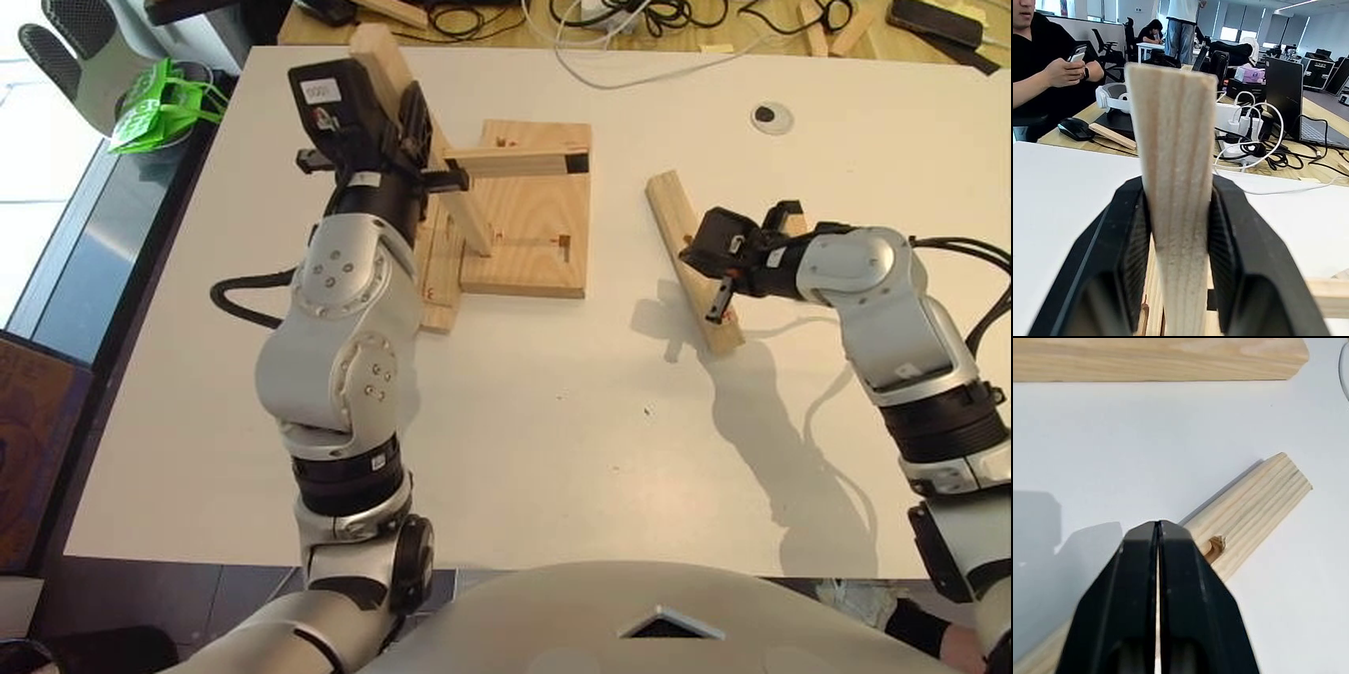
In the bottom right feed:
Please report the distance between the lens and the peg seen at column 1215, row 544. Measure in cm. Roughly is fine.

14 cm.

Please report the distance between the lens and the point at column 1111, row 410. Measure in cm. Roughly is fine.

15 cm.

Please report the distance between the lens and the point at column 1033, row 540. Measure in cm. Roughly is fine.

11 cm.

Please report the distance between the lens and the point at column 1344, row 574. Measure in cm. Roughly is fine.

22 cm.

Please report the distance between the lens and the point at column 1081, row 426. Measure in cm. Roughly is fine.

14 cm.

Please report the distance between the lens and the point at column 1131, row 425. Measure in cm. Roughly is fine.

15 cm.

